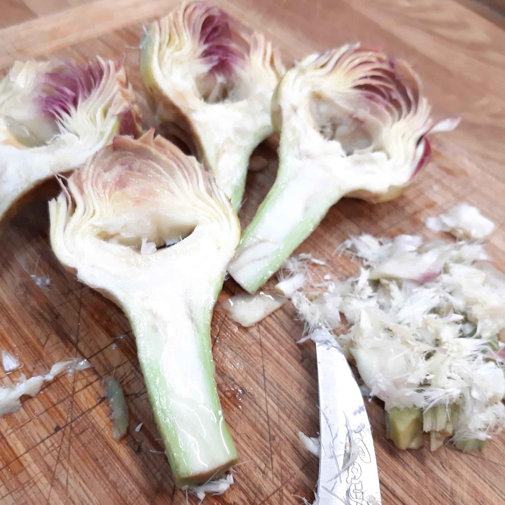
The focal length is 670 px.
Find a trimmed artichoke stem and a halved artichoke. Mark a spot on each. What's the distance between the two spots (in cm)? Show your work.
Trimmed artichoke stem: at (183, 388), depth ≈ 22.1 cm
Halved artichoke: at (157, 279), depth ≈ 23.3 cm
Gap in the image plane ≈ 3.7 cm
Depth gap = 23.3 − 22.1 = 1.2 cm
Straight-line distance = √(gap in the image plane² + depth gap²) = √(3.7² + 1.2²) = 3.9 cm
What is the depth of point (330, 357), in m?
0.245
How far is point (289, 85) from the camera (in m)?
0.283
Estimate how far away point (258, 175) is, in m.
0.300
